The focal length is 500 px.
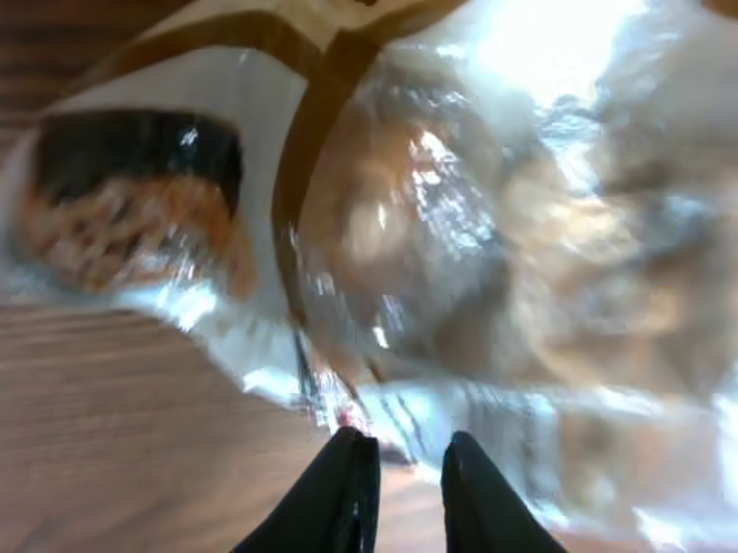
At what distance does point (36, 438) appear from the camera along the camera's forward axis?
136mm

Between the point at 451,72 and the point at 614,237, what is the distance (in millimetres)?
53

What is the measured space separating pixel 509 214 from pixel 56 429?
126 millimetres

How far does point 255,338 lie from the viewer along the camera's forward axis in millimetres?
116

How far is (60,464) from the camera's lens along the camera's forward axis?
0.469 feet

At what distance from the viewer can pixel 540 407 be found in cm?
12.8

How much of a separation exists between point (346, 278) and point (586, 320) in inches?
2.34

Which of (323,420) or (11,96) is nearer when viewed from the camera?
(11,96)

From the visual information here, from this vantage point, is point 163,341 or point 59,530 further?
point 59,530

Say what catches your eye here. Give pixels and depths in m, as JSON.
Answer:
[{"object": "bag", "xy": [528, 232], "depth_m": 0.107}]

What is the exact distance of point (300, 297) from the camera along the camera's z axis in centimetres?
11.1

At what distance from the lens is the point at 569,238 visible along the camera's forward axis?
0.354 ft

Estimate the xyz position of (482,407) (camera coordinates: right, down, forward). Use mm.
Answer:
(29, 34, 126)

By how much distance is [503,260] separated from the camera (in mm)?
109

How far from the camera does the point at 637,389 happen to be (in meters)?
0.129

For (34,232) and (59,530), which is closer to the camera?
(34,232)

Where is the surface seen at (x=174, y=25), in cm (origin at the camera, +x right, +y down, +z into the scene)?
(-3.1, -4.0, 8.1)

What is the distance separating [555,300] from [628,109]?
0.145ft
